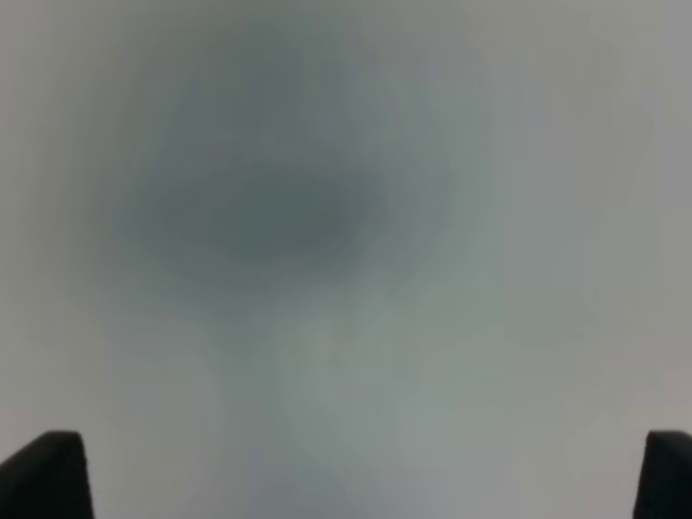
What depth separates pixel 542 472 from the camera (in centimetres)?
34.5

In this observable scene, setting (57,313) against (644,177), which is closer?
(57,313)

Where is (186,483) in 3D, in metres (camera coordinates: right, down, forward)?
(-0.066, 0.093, 0.314)

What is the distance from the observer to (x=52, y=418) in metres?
0.306

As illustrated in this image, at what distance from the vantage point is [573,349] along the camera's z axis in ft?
1.121

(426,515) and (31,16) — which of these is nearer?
(31,16)

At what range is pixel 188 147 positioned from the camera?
0.300 metres

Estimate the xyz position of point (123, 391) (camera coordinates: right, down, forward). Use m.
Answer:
(-0.090, 0.053, 0.306)

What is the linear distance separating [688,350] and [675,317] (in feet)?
0.057

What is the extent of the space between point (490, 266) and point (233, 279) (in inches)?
4.40

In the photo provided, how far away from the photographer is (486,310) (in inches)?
13.07

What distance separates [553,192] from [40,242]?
0.700ft

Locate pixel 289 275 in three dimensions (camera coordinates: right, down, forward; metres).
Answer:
(-0.024, 0.007, 0.314)

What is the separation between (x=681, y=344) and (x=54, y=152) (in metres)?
0.285

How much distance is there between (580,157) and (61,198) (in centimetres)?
21.6

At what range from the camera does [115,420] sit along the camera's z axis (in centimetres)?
30.7

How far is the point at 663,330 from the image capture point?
1.147 feet

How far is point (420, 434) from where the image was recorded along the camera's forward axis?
13.08 inches

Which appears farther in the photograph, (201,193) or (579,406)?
(579,406)

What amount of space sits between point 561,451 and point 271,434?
134 millimetres

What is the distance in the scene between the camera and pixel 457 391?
0.333 meters
